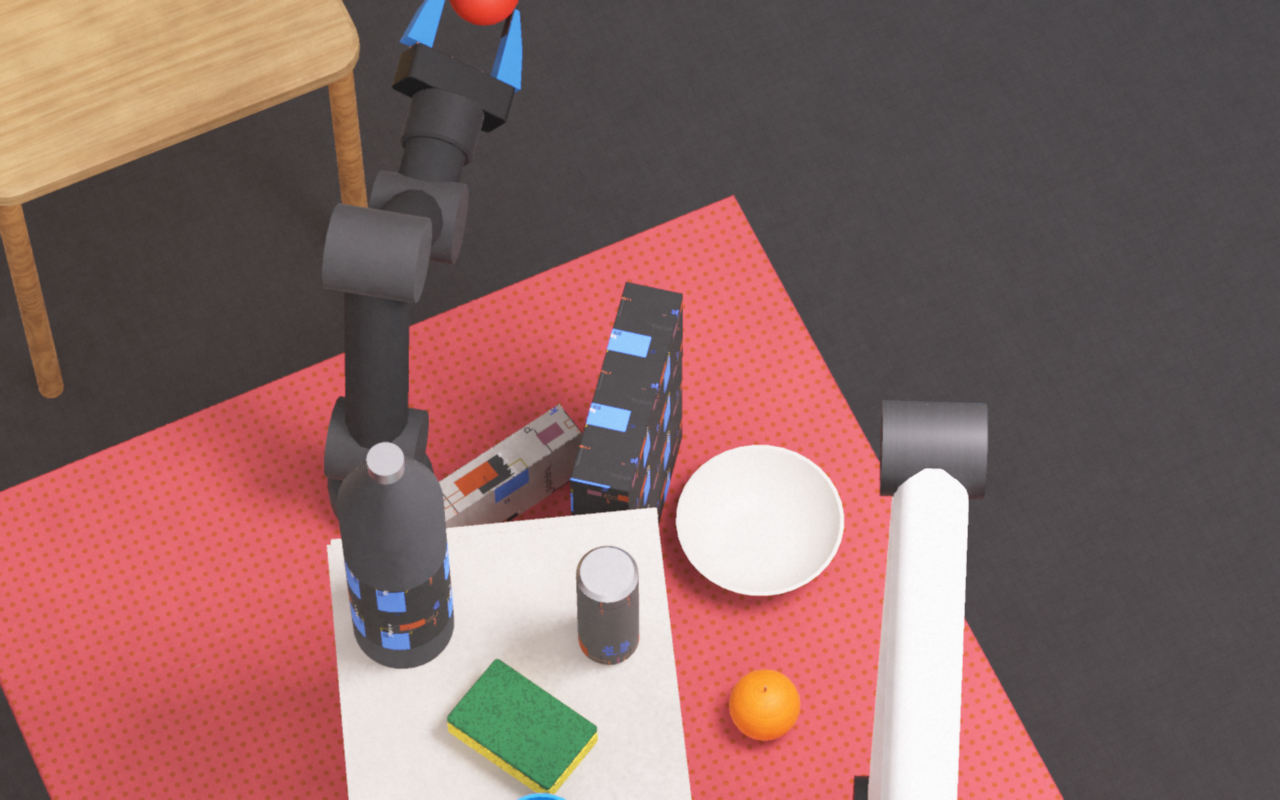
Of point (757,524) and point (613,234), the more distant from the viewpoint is point (613,234).
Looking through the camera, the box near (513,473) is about 4.49 metres away.
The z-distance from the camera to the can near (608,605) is 4.06 metres.
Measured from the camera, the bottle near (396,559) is 3.98 metres away.
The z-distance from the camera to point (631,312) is 4.34 metres.
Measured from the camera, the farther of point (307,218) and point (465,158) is point (307,218).
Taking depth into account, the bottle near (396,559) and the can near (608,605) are 0.20 metres apart.
